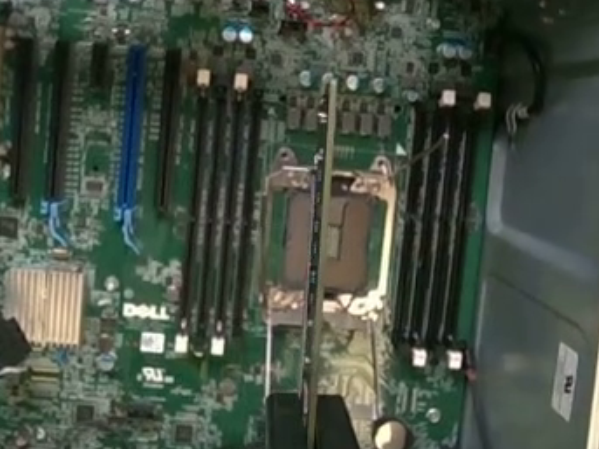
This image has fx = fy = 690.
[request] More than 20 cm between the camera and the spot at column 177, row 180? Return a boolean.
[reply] True
